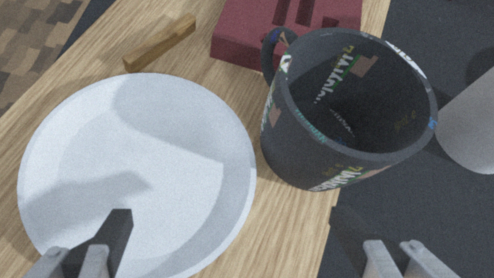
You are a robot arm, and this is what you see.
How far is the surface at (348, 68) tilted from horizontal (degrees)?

87

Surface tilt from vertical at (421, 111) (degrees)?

0

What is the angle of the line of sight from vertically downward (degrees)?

30

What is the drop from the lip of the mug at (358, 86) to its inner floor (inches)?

2.7

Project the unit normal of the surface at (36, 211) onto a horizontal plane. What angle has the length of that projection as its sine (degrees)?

45

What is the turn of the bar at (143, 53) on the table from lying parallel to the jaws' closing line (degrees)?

48

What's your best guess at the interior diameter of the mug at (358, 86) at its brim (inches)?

3.3

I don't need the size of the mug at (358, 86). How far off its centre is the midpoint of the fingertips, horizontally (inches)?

4.1

